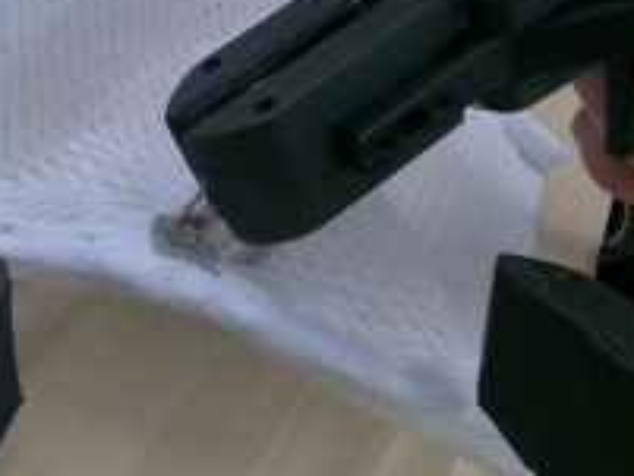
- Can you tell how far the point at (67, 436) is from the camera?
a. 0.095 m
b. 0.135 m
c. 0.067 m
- b
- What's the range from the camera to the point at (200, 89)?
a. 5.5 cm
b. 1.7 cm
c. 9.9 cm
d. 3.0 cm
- c
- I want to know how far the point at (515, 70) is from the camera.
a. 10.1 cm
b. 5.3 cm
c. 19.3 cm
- a
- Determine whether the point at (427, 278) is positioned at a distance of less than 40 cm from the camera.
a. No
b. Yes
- b
